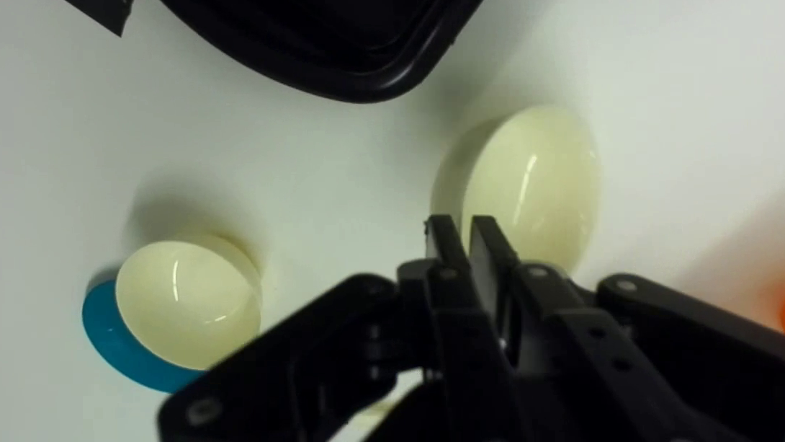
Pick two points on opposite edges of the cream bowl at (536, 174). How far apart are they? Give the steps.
Real size ~ 7.3 cm
Edge pixels: (441, 163), (599, 197)
Size in the image = sqrt((599 - 441)**2 + (197 - 163)**2) = 162 px
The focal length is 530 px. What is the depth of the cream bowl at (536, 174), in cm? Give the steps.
Distance = focal length * real size / size in the image = 530 * 7.3 / 162 = 23.9 cm
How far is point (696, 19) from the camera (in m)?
0.204
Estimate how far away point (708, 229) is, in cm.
24.2
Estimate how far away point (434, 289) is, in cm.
12.2
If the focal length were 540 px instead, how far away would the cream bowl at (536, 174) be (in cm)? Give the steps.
Distance = focal length * real size / size in the image = 540 * 7.3 / 162 = 24.3 cm
